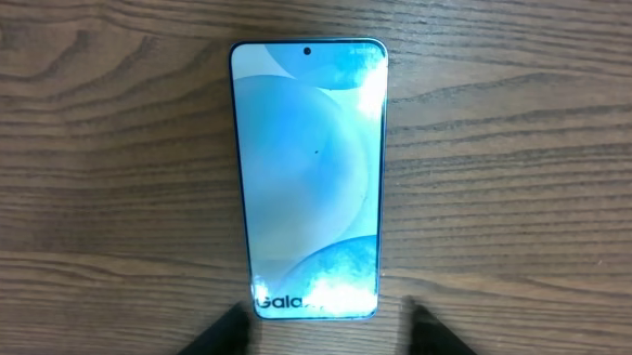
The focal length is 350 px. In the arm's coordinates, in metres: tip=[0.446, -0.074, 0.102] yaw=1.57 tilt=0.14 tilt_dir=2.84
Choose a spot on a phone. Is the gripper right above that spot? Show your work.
Phone: at (309, 82)
Spot straight below the gripper: (324, 201)
Gap right in the picture ≈ -0.007 m
Gap up in the picture ≈ 0.060 m
Picture right, in the arm's axes = (cos(yaw), sin(yaw)) = (cos(1.57), sin(1.57)) = (0.001, 1.000)
Picture up, in the arm's axes = (-sin(yaw), cos(yaw)) = (-1.000, 0.001)
Move = gap right × picture right + gap up × picture up = -0.007 × (0.001, 1.000) + 0.060 × (-1.000, 0.001) = (-0.060, -0.007) m
Target = tip + move = (0.446, -0.074) + (-0.060, -0.007) = (0.386, -0.081) m
Distance to move = √((-0.060)² + (-0.007)²) = 0.060 m
Lined up (within 0.02 m)? 0.060 ≥ 0.02, so no
